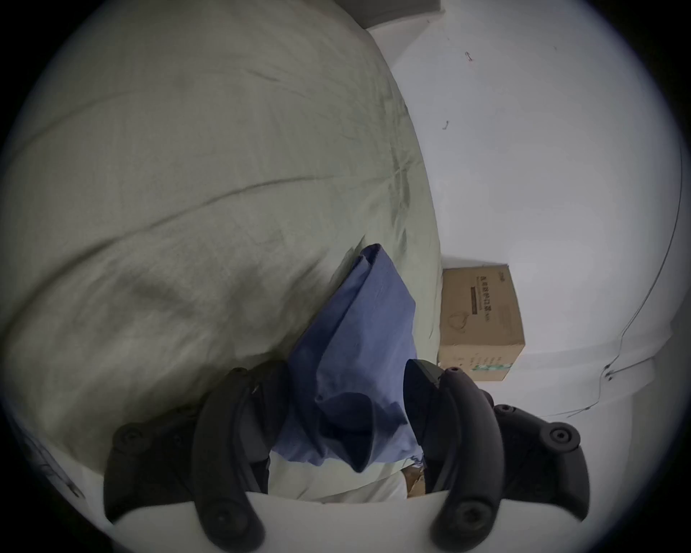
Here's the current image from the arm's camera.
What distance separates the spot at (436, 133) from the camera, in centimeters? 77.6 centimeters
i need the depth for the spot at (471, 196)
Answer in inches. 36.8 inches
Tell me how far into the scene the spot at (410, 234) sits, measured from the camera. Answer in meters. 0.368 meters
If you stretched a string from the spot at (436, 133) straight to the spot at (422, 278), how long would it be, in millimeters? 817 millimeters
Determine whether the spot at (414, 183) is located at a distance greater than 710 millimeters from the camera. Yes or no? no
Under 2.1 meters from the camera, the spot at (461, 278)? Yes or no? yes
